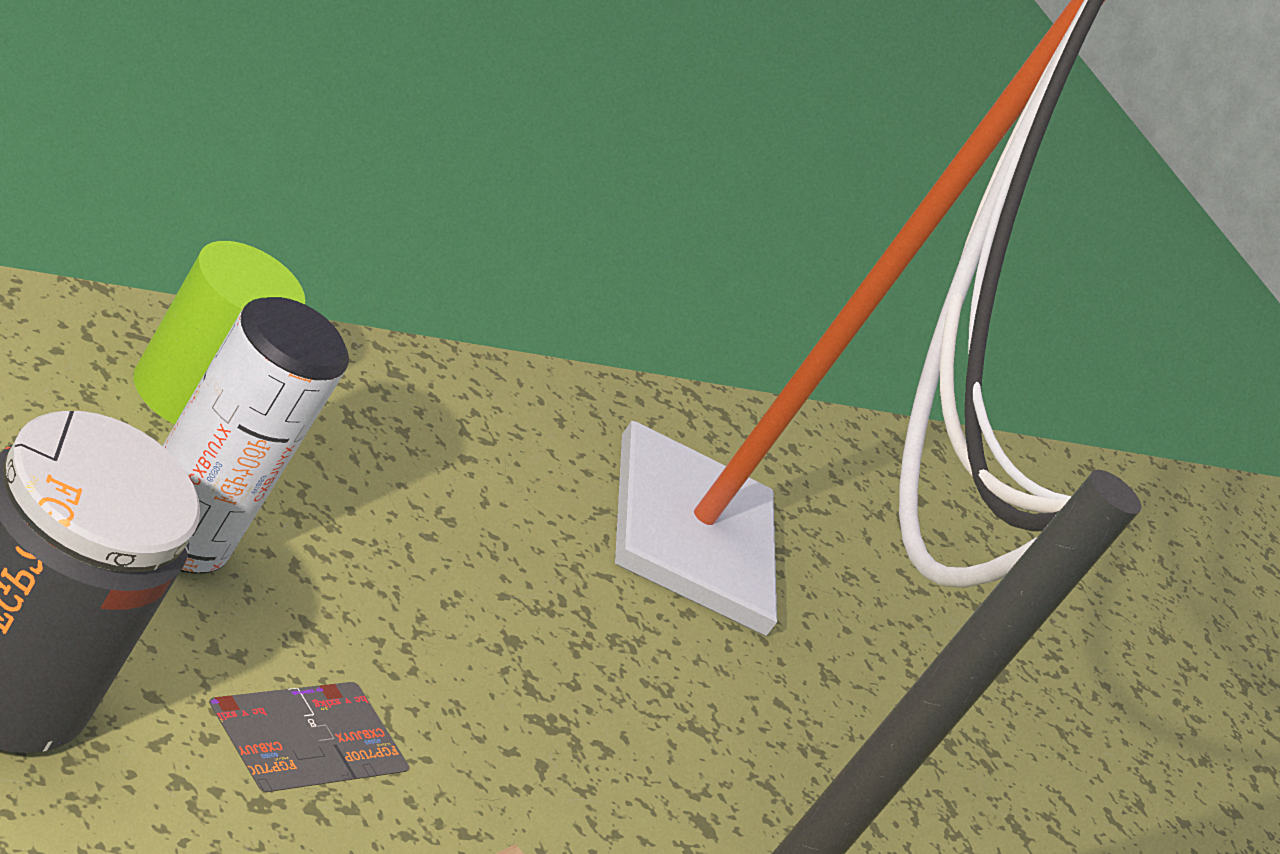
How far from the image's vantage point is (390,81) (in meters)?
3.089

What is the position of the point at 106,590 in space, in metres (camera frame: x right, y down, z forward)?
(-0.208, 0.064, 1.019)

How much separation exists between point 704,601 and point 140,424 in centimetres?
32.6

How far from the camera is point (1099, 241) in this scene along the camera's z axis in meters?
3.893

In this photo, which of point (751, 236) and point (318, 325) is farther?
point (751, 236)

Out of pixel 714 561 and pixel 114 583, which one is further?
pixel 714 561

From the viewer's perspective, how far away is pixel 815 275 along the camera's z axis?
3.303 metres

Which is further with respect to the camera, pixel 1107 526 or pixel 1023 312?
pixel 1023 312

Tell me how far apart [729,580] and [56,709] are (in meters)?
0.468

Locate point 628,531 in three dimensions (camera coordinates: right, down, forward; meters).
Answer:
(-0.006, 0.056, 1.414)

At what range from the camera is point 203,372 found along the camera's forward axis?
127.9 cm

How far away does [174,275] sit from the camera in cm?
255.4

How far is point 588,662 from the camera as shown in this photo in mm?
1331

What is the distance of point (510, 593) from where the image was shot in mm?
1340

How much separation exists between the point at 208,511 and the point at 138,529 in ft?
0.549

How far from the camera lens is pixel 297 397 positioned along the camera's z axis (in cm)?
115.6

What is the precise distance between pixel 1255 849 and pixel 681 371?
1468 millimetres
